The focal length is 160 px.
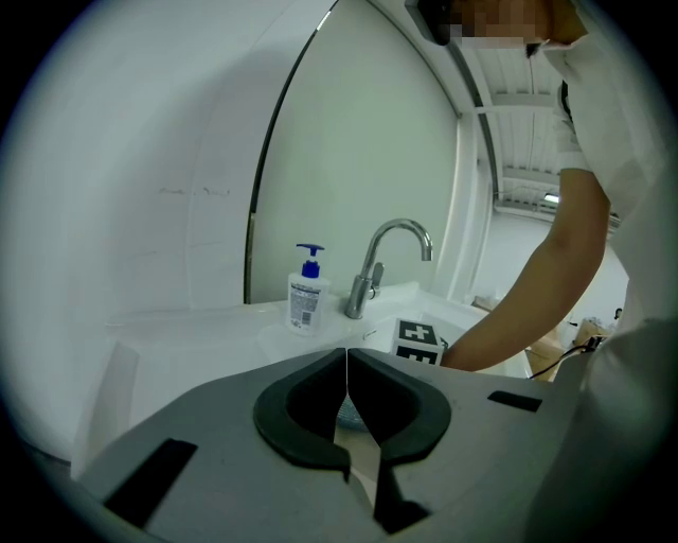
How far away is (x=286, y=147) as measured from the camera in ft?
1.191

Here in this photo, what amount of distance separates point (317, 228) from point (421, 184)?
2.467 ft

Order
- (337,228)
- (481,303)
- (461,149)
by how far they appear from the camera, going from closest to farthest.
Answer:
(337,228) < (461,149) < (481,303)

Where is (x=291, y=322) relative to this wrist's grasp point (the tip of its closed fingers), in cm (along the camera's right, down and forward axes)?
(-10.4, 4.7, 18.1)

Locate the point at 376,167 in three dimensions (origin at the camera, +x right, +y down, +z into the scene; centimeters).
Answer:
(14.1, -42.3, 58.2)

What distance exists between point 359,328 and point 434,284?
4.336ft

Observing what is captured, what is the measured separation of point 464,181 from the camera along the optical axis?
115.1 centimetres

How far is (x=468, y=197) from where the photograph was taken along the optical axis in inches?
45.17

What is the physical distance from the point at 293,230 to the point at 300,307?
0.259m

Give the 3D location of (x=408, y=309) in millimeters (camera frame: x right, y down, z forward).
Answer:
(241, 140, 549)

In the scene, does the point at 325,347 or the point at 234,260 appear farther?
the point at 325,347

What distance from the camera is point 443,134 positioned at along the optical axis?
90.8 centimetres

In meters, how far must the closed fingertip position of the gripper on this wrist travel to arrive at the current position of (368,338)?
0.300

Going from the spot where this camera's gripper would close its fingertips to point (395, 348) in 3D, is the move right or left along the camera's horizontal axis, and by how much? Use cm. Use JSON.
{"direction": "right", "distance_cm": 6.1}

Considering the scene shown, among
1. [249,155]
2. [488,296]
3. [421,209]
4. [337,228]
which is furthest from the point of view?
[488,296]

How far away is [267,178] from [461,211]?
1551 mm

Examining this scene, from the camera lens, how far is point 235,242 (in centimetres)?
24.3

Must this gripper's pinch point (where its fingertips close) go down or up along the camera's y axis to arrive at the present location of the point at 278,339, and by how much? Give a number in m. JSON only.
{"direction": "down", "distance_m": 0.075}

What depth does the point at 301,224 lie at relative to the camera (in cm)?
46.0

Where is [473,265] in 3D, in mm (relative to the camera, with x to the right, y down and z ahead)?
(1867, -69, 1915)

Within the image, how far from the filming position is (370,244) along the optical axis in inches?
14.76

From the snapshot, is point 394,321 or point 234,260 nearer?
point 234,260

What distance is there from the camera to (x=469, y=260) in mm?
1902

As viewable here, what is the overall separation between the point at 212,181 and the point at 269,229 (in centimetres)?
21.4

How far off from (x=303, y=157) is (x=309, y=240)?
0.249 metres

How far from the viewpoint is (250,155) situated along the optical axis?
21.3 centimetres

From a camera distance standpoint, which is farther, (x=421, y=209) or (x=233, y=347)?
(x=421, y=209)
